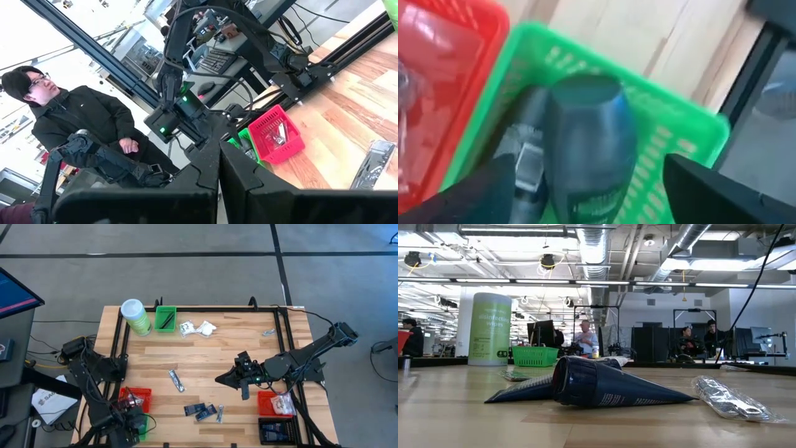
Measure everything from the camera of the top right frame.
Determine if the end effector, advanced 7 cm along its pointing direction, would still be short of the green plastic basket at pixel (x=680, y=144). No
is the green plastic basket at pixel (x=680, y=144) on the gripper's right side Yes
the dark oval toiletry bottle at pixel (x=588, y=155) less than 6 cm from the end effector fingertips Yes
